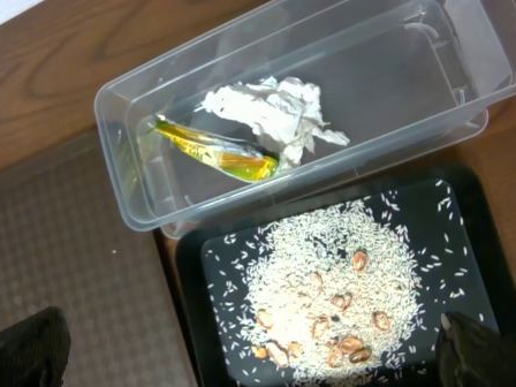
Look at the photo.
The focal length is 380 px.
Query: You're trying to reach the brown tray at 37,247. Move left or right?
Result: left
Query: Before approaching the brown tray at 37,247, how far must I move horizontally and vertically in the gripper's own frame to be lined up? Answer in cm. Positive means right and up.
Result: [-25.2, -15.6]
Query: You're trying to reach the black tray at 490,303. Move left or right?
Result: right
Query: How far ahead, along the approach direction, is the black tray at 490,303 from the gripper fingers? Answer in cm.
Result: 18.4
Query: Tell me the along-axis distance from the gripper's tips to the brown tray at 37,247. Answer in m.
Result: 0.307
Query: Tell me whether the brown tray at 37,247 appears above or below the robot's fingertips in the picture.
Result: above
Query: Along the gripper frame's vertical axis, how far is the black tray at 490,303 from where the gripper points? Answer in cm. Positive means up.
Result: -13.7
